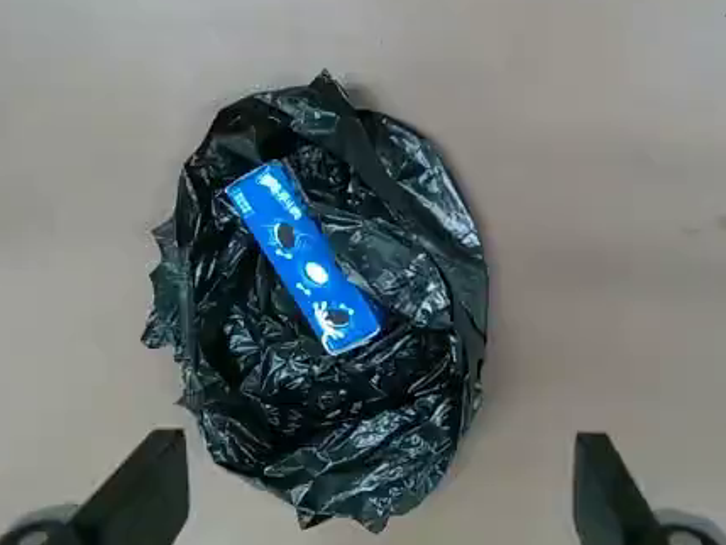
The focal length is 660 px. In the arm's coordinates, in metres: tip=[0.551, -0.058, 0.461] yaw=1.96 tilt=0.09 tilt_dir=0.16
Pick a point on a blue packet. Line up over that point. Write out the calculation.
Blue packet: pixel (303, 256)
Going straight down, the gripper lands at: (428, 182)
Error right in the picture ≈ -0.107 m
Error up in the picture ≈ -0.060 m
Picture right, in the arm's axes = (cos(yaw), sin(yaw)) = (cos(1.96), sin(1.96)) = (-0.379, 0.925)
Picture up, in the arm's axes = (-sin(yaw), cos(yaw)) = (-0.925, -0.379)
Move = error right × picture right + error up × picture up = -0.107 × (-0.379, 0.925) + (-0.060) × (-0.925, -0.379) = (0.096, -0.076) m
New position = tip + move = (0.551, -0.058) + (0.096, -0.076) = (0.647, -0.134) m
Length of the move = √(0.096² + (-0.076)²) = 0.122 m
Lined up before the move (within 0.02 m)? 0.122 ≥ 0.02, so no
